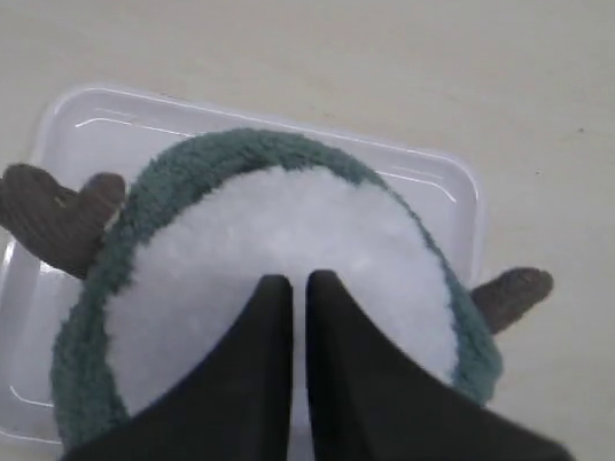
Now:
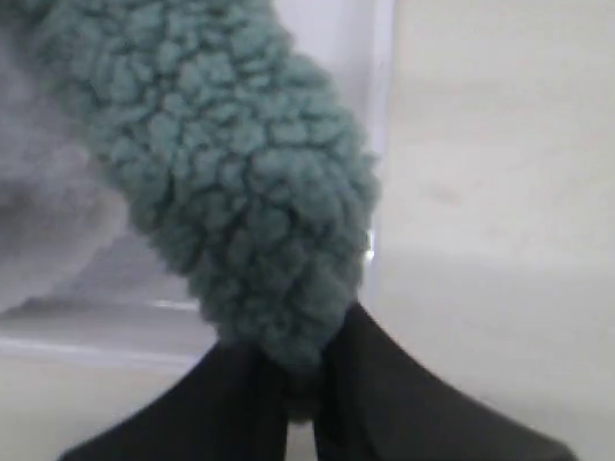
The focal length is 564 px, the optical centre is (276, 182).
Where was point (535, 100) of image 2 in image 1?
[556, 317]
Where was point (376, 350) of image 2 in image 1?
on the gripper
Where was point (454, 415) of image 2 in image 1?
on the gripper
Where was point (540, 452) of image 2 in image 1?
on the gripper
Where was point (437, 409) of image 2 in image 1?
on the gripper
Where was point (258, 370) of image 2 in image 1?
on the gripper
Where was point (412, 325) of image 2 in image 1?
hidden
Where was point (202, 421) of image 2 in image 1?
on the gripper
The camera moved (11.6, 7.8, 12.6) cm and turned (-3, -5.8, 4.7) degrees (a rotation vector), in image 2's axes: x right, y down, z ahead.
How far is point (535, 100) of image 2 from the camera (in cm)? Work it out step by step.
Same point in image 1: (556, 317)
Lens distortion: small
With the camera's turn undone = (556, 317) rotated by (3, 5.8, -4.7) degrees = (637, 266)
Parallax in y = 266 - 100 = 166 px
Pixels from centre = 266 - 182 = 84 px
Depth = (focal length * move down - pixels from centre * move ahead) / parallax = (564 * 7.8 - 84 * 12.6) / 166 = (4399.2 - 1058.4) / 166 = 3340.8 / 166 = 20.1 cm
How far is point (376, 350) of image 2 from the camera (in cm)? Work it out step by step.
Same point in image 1: it moves with the camera, so can't triangulate
Estimated depth ~ 8.3 cm
